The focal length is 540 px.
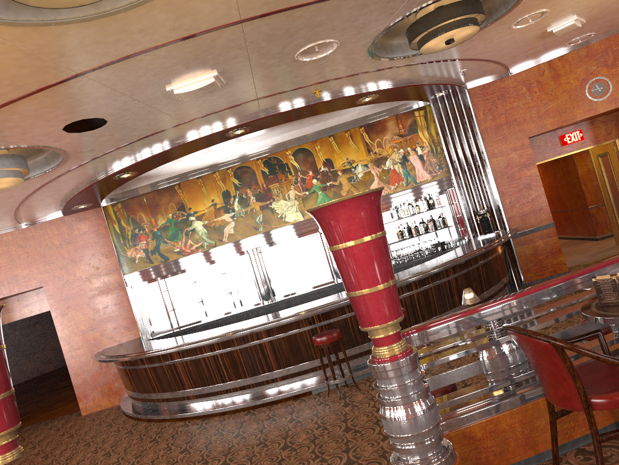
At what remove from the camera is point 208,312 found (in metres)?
10.1

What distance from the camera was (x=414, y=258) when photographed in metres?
9.58

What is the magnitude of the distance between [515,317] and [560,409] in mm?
528

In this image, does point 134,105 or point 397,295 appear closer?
point 397,295

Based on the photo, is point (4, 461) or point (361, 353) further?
point (361, 353)

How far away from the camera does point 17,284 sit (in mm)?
9562

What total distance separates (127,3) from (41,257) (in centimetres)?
760

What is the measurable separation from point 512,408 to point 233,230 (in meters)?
7.47

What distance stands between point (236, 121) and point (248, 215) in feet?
10.1

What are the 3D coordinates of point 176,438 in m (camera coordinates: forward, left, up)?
(6.61, 1.64, -2.45)

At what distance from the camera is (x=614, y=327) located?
3.06m

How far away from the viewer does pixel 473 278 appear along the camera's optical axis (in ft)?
25.4

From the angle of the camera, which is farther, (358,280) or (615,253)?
(615,253)

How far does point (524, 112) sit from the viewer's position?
921cm

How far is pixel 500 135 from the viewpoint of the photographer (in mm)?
9253

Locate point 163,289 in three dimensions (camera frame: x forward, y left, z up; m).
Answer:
(10.11, 2.75, -0.94)

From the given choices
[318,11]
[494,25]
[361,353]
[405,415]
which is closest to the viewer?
[405,415]

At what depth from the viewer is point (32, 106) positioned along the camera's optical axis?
4.47m

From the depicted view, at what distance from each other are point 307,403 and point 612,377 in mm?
4340

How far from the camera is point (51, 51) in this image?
143 inches

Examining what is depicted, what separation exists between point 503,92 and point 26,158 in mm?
7463

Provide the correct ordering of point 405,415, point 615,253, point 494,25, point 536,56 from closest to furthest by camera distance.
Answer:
point 405,415
point 494,25
point 536,56
point 615,253

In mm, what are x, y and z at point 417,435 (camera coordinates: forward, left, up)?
(2406, -484, -874)
